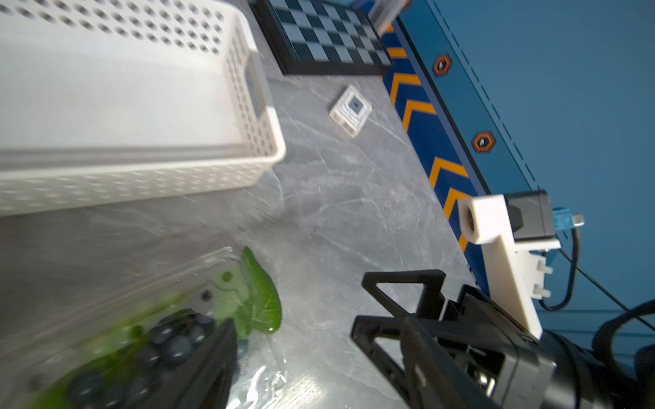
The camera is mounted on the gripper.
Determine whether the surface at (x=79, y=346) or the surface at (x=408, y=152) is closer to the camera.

the surface at (x=79, y=346)

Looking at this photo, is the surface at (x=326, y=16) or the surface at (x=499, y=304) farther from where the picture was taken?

the surface at (x=326, y=16)

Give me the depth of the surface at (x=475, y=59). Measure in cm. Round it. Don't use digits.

forty-eight centimetres

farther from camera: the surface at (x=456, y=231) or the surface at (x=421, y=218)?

the surface at (x=456, y=231)

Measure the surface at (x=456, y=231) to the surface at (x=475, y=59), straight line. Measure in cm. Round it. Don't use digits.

thirty-five centimetres

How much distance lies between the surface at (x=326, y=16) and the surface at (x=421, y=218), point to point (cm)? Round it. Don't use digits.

forty-five centimetres

